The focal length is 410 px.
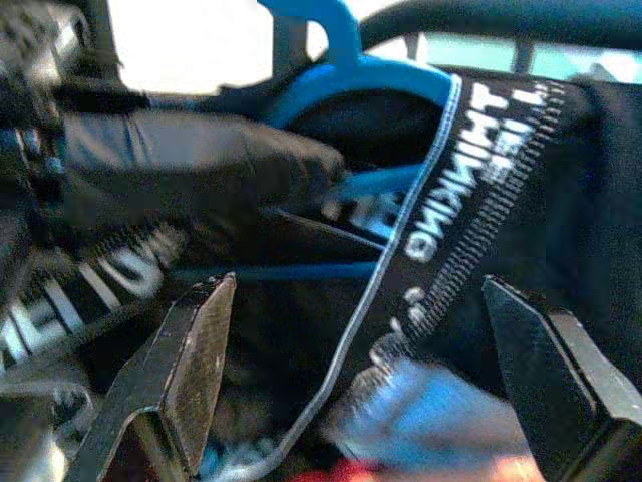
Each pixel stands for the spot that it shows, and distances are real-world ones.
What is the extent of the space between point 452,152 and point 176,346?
0.132 m

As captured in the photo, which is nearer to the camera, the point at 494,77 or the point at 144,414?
the point at 144,414

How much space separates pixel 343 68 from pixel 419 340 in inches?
4.88

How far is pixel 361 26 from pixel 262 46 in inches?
29.27

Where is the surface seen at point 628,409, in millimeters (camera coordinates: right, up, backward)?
(51, -29, -65)

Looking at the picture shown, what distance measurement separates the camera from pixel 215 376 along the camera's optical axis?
0.089m

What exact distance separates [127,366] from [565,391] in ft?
0.269

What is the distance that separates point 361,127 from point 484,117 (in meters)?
0.050

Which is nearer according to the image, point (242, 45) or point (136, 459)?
point (136, 459)

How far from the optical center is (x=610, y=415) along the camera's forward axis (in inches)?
2.52

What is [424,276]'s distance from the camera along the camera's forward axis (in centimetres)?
17.8

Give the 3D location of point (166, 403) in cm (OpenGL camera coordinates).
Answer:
(-2.5, -2.8, -6.5)

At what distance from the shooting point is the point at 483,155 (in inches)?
6.37

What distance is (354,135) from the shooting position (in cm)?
17.6

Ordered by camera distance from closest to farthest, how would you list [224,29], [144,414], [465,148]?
[144,414]
[465,148]
[224,29]

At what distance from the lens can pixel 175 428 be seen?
0.218 feet

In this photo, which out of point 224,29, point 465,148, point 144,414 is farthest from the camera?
point 224,29

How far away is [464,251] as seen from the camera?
0.171 metres

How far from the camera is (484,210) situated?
0.165m

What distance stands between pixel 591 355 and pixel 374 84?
4.92 inches

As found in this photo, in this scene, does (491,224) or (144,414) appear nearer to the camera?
(144,414)

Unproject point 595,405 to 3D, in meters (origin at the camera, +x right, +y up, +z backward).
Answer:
(0.046, -0.029, -0.065)

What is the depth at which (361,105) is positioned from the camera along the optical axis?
17.0 cm
